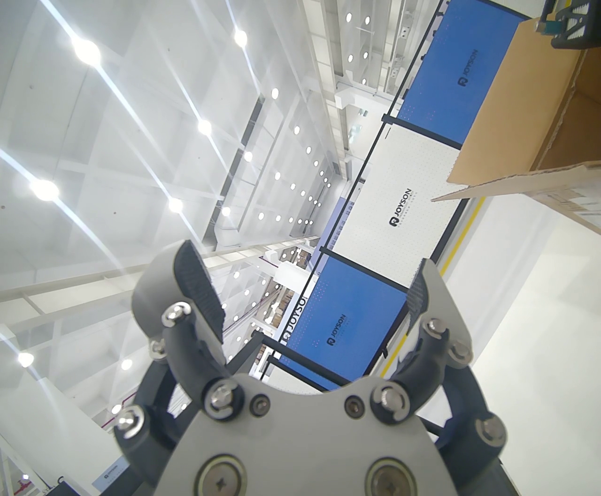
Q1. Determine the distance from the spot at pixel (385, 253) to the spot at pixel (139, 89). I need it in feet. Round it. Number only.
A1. 24

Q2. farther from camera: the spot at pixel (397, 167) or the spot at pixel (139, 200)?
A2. spot at pixel (139, 200)

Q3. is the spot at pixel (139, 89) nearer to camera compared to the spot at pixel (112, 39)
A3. nope

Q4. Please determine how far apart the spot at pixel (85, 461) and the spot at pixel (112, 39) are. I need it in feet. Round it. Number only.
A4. 26

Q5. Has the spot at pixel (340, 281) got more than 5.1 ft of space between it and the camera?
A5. yep

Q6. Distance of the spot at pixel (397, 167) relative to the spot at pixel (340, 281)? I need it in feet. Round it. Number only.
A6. 4

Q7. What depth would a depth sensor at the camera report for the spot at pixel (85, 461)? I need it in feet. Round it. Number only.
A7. 9

